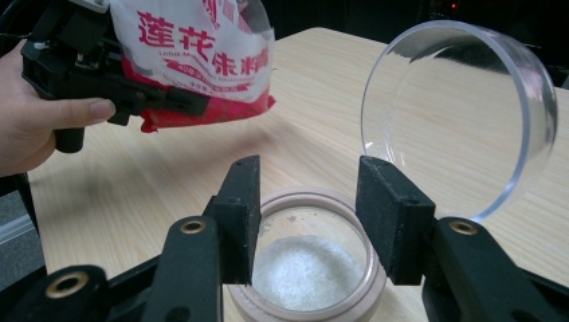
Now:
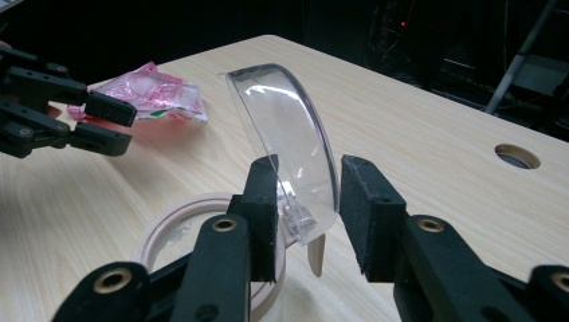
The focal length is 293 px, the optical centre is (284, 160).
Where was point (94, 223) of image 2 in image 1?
[168, 220]
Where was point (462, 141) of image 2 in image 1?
hidden
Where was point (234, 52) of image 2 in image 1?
[283, 48]
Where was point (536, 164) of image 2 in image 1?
out of view
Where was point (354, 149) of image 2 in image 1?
[422, 139]
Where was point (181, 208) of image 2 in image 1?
[268, 204]
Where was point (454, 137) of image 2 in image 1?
hidden
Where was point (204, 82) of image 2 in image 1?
hidden
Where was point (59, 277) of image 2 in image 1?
hidden
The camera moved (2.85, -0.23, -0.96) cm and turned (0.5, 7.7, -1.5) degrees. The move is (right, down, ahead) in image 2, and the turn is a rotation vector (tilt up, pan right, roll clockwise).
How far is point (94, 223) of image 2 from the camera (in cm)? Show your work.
Same point in image 1: (168, 220)
Lens distortion: small
Corrected for the turn = (168, 220) rotated by (-0.5, -7.7, 1.5) degrees = (118, 223)
Parallax in x = 118 − 94 = 24 px
Pixels from centre = 118 − 284 = -166 px
Depth = (focal length × move right − pixels from centre × move ahead) / parallax = (293 × 2.85 − (-166) × (-0.96)) / 24 = (835.05 − 159.36) / 24 = 675.69 / 24 = 28.2 cm
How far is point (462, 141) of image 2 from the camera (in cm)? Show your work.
Same point in image 1: hidden, so can't triangulate
Depth by eye ≈ 38.5 cm
